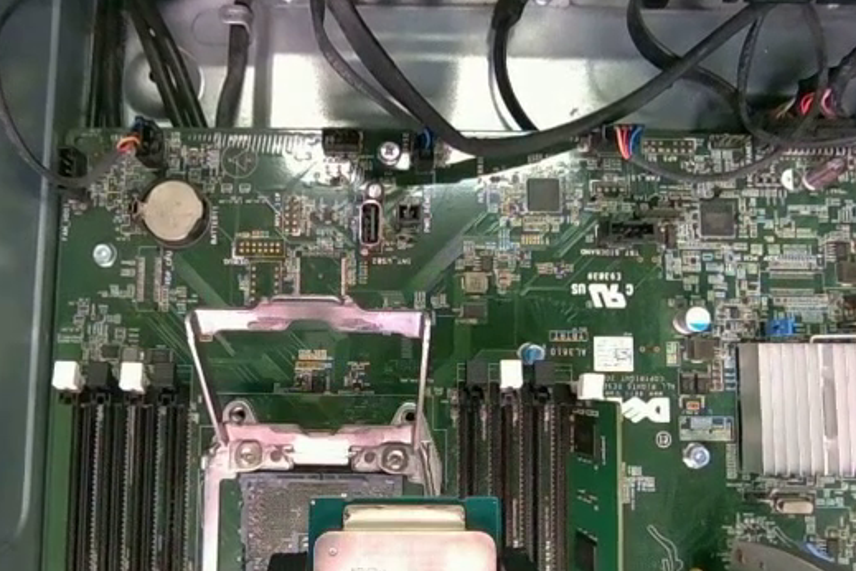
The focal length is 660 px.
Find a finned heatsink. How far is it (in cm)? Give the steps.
Pixel: (815, 401)
Opposite edges: (817, 344), (817, 476)
Span in the image = 476 - 344 = 132 px
Physical span ≈ 4.0 cm
Distance = focal length * physical span / span in the image = 660 * 4.0 / 132 = 20.0 cm
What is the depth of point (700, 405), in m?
0.21
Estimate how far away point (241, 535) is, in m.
0.21
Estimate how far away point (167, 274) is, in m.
0.22
